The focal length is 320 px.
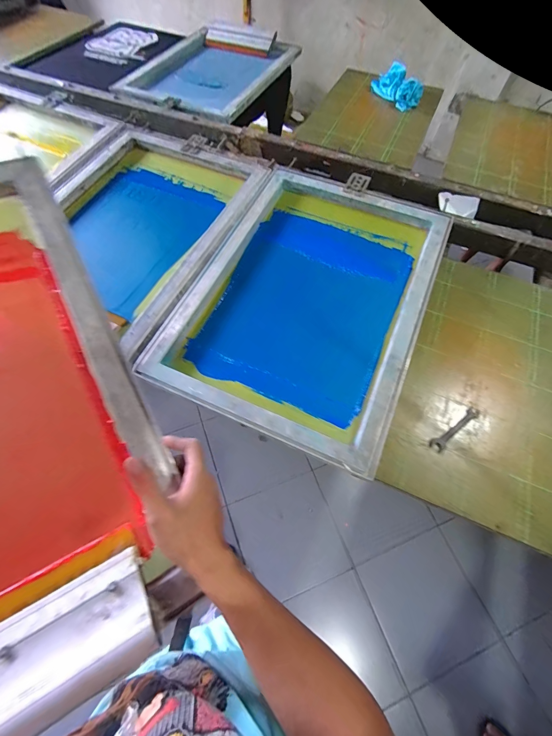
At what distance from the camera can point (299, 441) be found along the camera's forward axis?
559mm

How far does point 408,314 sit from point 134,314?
22.83 inches

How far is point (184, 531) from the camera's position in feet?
1.022

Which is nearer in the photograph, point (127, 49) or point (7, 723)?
point (7, 723)

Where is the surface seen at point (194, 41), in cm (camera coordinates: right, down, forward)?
(-34.4, -138.8, 135.9)

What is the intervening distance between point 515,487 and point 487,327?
1.136 feet

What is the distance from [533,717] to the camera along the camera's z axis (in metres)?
1.018

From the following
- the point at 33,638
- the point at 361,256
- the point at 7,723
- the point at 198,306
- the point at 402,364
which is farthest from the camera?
the point at 361,256

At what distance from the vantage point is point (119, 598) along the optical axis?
0.327 meters

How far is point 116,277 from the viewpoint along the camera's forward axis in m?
0.733

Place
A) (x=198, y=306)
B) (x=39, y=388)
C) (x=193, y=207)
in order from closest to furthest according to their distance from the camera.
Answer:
(x=39, y=388)
(x=198, y=306)
(x=193, y=207)

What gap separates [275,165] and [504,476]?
3.008 ft

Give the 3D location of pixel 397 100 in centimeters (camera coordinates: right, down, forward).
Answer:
(43.1, -95.2, 113.9)

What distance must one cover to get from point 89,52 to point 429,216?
5.123ft

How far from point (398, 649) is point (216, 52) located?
246.0 centimetres

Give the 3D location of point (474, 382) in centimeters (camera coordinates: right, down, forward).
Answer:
(39.7, 3.0, 64.2)

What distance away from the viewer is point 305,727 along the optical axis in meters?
0.278

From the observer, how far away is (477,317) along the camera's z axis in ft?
2.387

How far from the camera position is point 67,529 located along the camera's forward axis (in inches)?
14.33

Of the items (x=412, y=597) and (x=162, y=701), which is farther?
(x=412, y=597)

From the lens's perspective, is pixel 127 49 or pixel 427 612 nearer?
pixel 427 612

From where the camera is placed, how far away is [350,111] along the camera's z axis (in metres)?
1.120

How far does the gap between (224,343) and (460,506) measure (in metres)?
0.517
